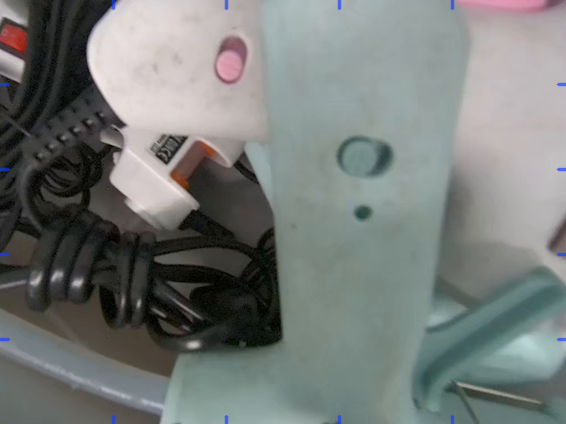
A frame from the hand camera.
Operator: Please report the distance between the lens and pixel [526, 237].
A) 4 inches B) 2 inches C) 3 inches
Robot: A) 4 inches
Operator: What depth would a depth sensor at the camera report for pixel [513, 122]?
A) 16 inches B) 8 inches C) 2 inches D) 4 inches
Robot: D) 4 inches
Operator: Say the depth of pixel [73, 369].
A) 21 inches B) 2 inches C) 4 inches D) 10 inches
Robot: C) 4 inches
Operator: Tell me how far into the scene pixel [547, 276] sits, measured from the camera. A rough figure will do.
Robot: 4 inches
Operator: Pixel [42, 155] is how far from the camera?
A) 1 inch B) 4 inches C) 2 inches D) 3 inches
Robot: B) 4 inches
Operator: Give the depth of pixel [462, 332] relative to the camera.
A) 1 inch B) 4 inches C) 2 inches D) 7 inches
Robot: B) 4 inches
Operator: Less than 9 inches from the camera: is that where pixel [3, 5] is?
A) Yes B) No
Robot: A) Yes
